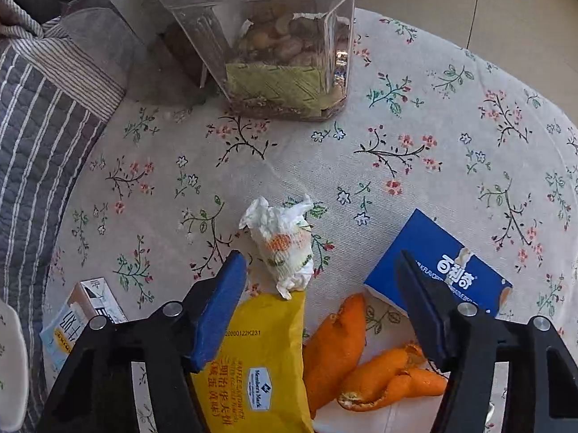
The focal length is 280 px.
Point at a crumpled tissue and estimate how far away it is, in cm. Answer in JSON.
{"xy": [284, 244], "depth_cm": 14.7}
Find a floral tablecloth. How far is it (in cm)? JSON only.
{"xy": [456, 128], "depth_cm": 18.6}
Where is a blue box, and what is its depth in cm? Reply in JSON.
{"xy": [442, 270], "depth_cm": 14.6}
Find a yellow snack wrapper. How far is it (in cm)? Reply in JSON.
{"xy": [255, 377], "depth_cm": 10.8}
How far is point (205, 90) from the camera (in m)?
0.195
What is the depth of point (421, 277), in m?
0.092
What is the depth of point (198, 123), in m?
0.194
